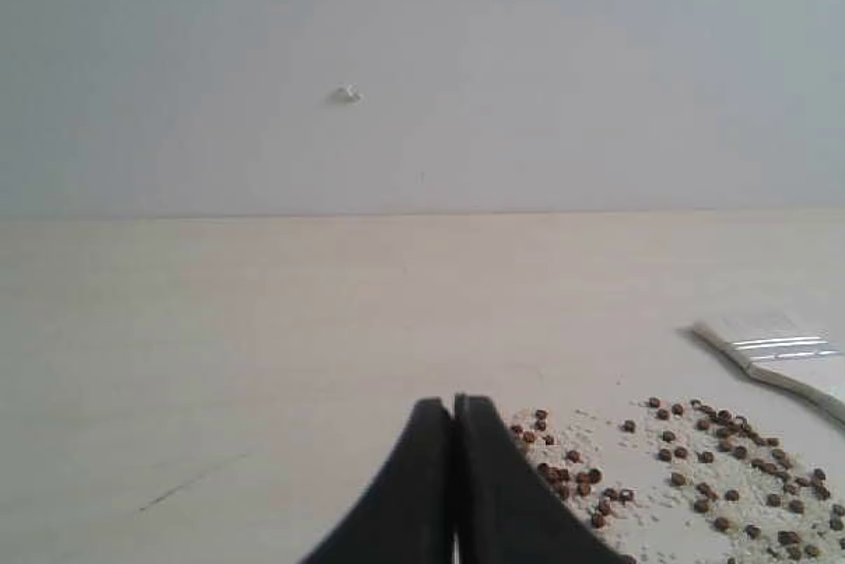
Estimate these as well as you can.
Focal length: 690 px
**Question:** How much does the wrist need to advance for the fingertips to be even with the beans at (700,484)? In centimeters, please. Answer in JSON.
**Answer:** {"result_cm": 24.6}

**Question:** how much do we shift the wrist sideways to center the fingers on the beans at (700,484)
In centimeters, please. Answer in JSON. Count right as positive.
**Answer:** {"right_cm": 15.3}

